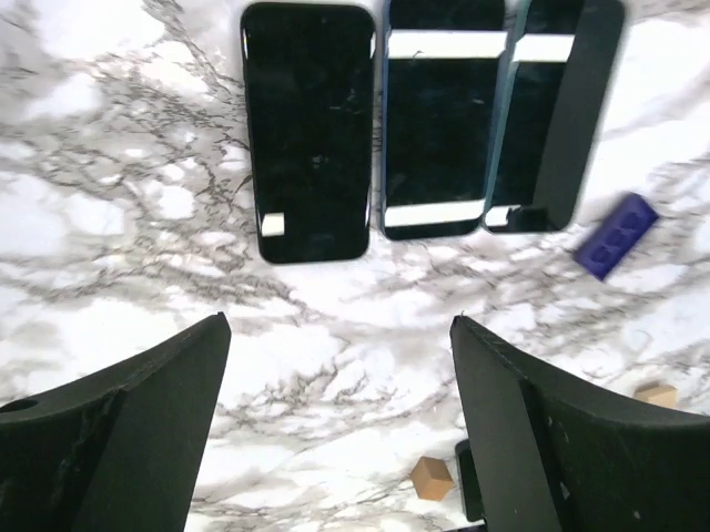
Prompt: What's the depth to the purple-blue brick at (632, 218)? A rough figure will do.
Response: 32 centimetres.

Prompt: What would the purple-blue brick at (632, 218) measure tip to tip? A rough figure will do.
Response: 6 centimetres or so.

Prompt: how far the black phone at (566, 43) from the purple-blue brick at (632, 218)
A rough figure will do.
Response: Approximately 14 centimetres.

